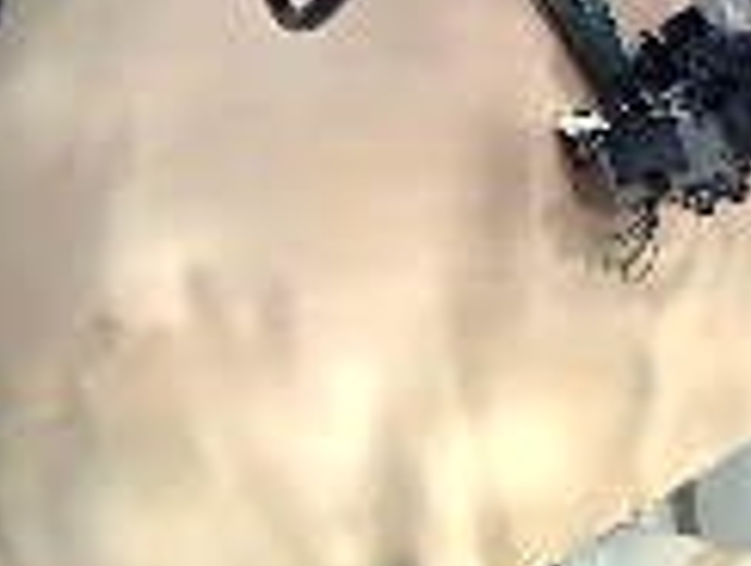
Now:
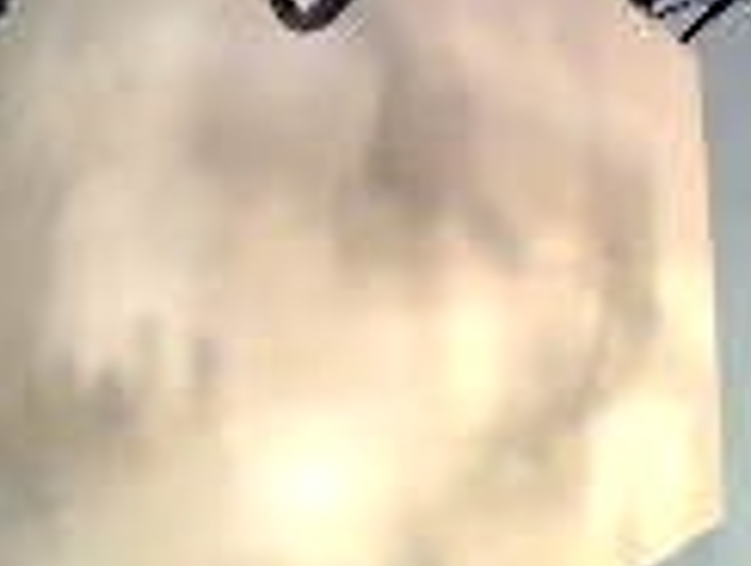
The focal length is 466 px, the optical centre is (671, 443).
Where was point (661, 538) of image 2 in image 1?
[725, 431]
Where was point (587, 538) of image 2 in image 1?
[645, 437]
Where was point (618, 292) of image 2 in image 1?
hidden
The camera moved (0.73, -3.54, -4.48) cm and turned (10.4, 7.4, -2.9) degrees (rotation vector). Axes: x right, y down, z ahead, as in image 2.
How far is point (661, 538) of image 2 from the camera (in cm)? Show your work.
Same point in image 1: (725, 431)
Lens distortion: small
With the camera's turn undone = (725, 431) rotated by (-10.4, -7.4, 2.9) degrees = (663, 517)
Parallax in y = 517 − 538 = -21 px
Pixels from centre = 517 − 443 = 74 px
Depth = (focal length × move down − pixels from centre × move ahead) ÷ parallax = (466 × (-3.54) − 74 × (-4.48)) ÷ (-21) = (-1649.64 − (-331.52)) ÷ (-21) = -1318.12 ÷ (-21) = 62.8 cm
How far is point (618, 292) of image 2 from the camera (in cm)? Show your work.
Same point in image 1: hidden, so can't triangulate
Estimated depth ≈ 53.0 cm
